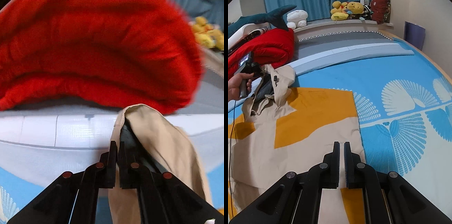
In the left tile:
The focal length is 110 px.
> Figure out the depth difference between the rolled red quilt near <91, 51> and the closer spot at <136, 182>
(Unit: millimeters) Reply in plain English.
I'd say 51 millimetres.
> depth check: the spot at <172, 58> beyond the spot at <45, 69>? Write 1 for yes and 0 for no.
0
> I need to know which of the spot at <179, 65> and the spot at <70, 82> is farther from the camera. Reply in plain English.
I think the spot at <70, 82>.
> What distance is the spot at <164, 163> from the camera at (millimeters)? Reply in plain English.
119 millimetres, roughly.
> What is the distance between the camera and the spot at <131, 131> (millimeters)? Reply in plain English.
About 149 millimetres from the camera.
